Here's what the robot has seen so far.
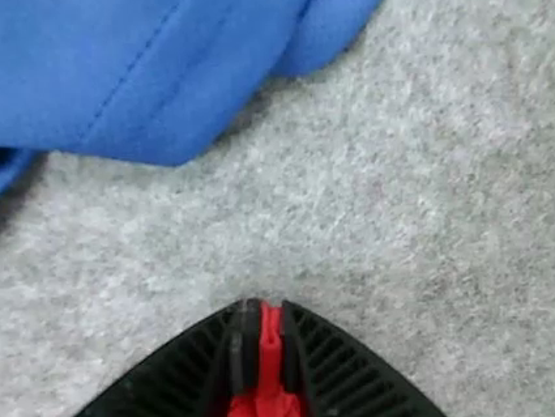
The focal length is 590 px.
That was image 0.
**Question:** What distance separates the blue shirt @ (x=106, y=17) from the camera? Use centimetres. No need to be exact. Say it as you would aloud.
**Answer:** nine centimetres

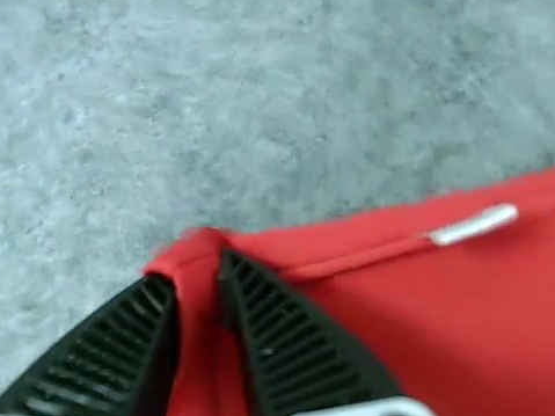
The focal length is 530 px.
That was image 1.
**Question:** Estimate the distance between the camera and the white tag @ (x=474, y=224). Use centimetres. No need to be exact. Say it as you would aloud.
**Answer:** ten centimetres

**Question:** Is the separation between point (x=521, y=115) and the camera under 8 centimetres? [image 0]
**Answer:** nope

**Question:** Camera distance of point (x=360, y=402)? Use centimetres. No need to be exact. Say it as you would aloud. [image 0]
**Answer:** nine centimetres

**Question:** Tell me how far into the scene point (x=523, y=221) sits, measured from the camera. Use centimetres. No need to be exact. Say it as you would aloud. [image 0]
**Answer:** thirteen centimetres

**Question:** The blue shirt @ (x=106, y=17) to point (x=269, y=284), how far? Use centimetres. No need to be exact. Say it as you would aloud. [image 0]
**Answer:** six centimetres

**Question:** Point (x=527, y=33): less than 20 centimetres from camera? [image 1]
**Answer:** yep

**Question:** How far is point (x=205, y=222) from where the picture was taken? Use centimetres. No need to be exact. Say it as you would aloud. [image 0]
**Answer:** twelve centimetres

